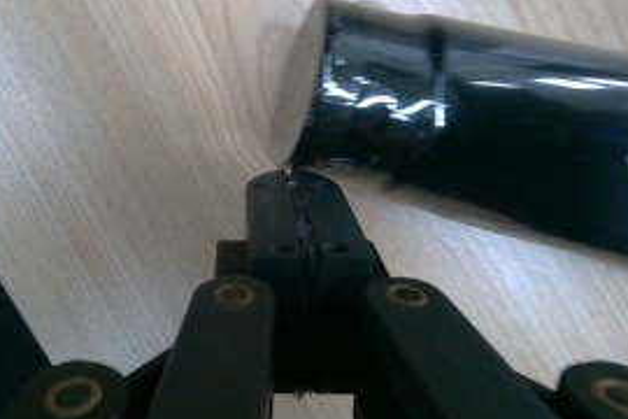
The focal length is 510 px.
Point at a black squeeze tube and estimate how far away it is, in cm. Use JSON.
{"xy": [573, 136], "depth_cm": 10.4}
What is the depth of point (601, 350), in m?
0.140
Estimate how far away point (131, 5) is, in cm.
13.2
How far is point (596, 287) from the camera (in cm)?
13.8
